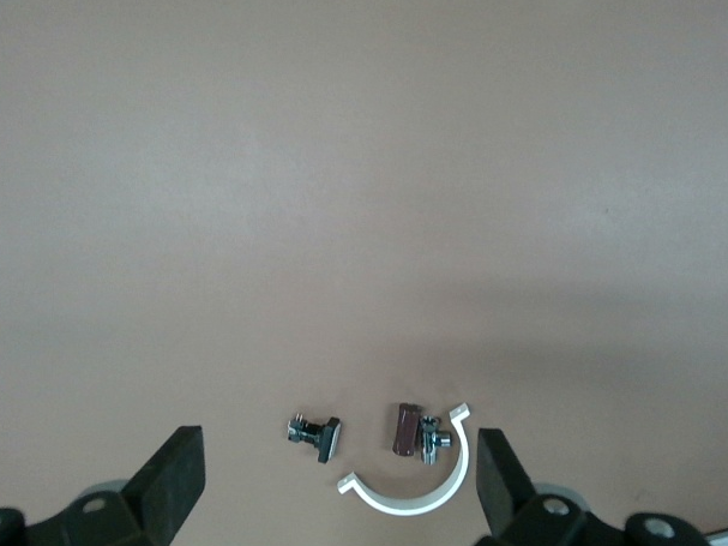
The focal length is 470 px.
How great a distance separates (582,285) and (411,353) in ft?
0.773

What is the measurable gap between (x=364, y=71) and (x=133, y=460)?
1.935 ft

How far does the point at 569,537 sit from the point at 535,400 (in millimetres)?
554

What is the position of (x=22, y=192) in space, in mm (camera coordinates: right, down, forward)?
(-434, -102, 592)

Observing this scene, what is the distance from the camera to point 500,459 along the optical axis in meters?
0.127

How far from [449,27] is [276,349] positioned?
0.458 metres

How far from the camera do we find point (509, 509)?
0.115 metres

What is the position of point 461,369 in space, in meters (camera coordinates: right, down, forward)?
(0.127, 0.125, 0.602)

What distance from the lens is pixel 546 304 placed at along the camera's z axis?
0.594 m

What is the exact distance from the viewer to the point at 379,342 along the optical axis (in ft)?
1.974

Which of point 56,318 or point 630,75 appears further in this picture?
point 56,318

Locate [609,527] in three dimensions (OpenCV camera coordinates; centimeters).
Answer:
(5.7, 5.9, 10.5)

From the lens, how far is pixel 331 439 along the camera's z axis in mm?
585

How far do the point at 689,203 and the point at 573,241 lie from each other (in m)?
0.153

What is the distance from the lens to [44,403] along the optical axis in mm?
616

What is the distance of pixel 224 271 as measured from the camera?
597mm

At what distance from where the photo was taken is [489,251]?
59.0 cm

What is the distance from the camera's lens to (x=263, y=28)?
571 mm

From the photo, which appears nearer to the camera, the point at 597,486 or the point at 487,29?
the point at 487,29

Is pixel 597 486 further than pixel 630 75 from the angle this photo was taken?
Yes

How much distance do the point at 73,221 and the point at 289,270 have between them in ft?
0.928
